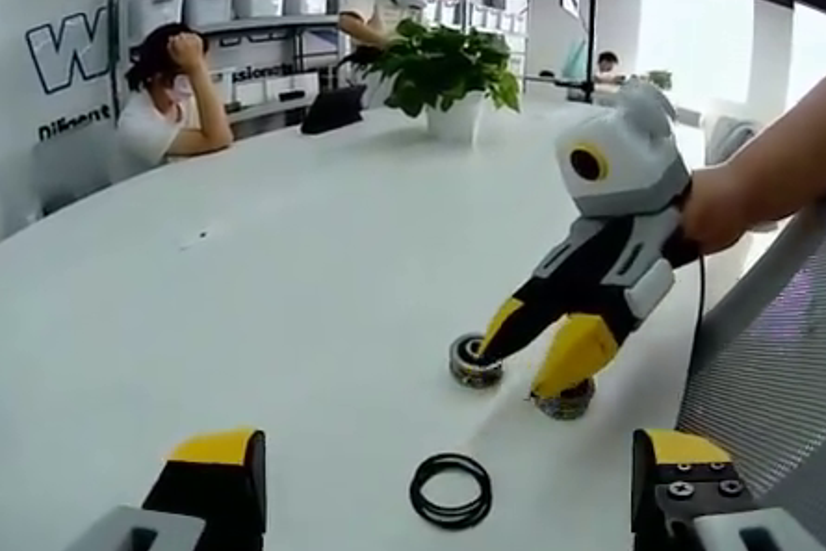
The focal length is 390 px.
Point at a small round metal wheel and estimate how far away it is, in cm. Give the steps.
Pixel: (474, 375)
Edge pixels: (456, 339), (489, 387)
Apparent span = √((489 − 456)² + (387 − 339)²) = 58 px
Actual span ≈ 4.3 cm
Depth = focal length × actual span ÷ apparent span = 390 × 4.3 ÷ 58 = 28.9 cm
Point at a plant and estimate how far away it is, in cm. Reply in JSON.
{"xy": [437, 65], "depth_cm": 80.5}
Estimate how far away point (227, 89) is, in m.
1.869
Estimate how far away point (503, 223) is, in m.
0.524
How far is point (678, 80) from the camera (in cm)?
426.5
